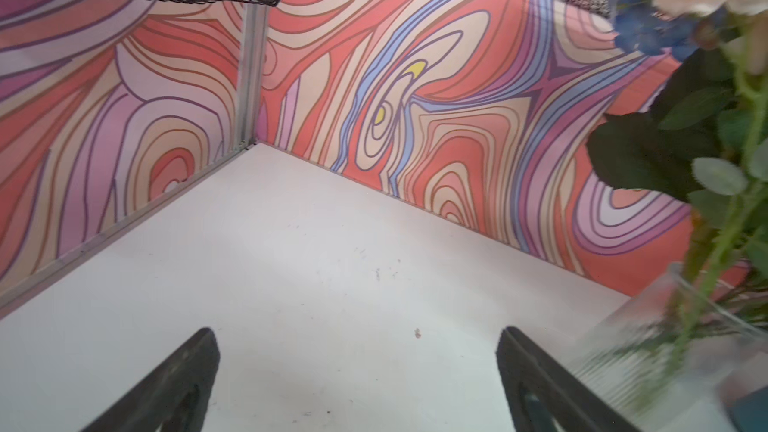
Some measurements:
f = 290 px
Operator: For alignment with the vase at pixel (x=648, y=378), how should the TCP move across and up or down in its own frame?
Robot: Right 25.2 cm; down 16.5 cm
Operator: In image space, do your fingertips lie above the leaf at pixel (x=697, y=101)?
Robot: No
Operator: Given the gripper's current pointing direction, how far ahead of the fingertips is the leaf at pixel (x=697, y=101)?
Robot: 16.9 cm
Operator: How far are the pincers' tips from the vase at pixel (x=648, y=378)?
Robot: 31.3 cm
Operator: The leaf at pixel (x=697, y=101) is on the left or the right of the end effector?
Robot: Right
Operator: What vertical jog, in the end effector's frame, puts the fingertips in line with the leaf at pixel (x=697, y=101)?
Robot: Up 3.8 cm
